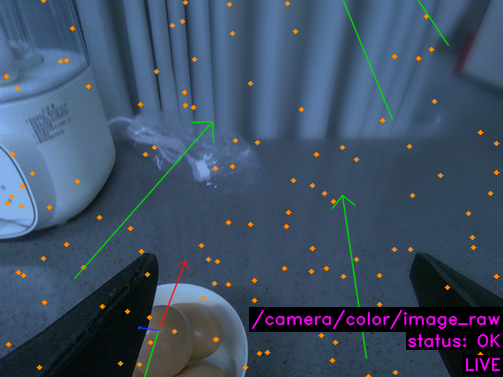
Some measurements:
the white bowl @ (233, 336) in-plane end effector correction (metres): left 0.022, then down 0.146
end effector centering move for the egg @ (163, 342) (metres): left 0.064, then down 0.111
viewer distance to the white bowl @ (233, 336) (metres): 0.240
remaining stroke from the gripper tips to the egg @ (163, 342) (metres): 0.047
